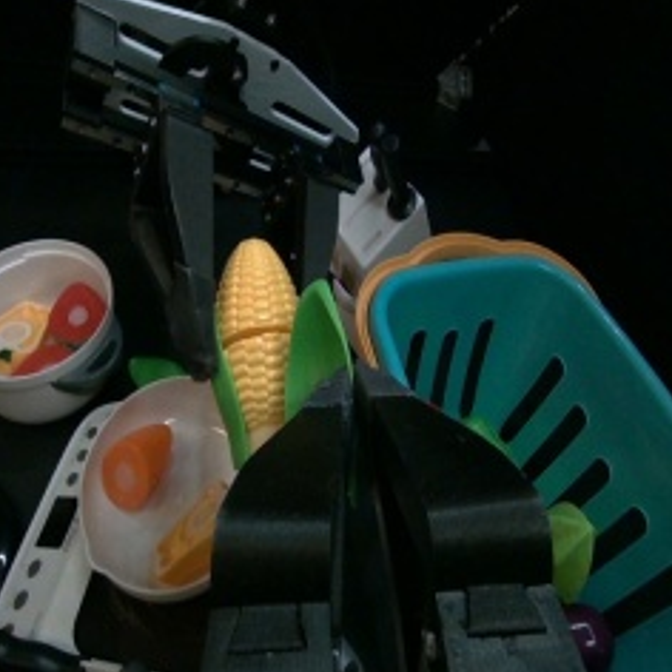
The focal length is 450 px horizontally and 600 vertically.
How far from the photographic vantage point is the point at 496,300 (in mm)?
338

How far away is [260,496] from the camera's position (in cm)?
7.8

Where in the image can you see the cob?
(254, 317)

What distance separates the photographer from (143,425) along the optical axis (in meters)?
0.290

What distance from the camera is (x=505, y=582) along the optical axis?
0.071 metres

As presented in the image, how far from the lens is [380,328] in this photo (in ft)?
0.896

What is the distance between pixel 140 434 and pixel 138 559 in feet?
0.186

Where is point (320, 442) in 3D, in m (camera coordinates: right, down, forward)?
(-0.003, 0.017, 0.095)

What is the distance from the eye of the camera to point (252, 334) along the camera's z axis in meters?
0.155

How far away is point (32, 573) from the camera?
0.259 meters

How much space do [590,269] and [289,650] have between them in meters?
0.508

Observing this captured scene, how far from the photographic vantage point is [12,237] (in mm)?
429

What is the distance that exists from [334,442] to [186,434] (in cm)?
23.5

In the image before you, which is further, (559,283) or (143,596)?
(559,283)

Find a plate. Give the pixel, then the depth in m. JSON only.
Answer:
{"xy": [143, 505], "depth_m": 0.275}

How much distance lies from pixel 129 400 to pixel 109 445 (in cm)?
2.4

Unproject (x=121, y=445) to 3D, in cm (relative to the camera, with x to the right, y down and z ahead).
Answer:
(-13.1, 5.0, 27.0)

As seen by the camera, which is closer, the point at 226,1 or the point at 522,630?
the point at 522,630

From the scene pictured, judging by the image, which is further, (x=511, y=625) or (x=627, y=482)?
(x=627, y=482)
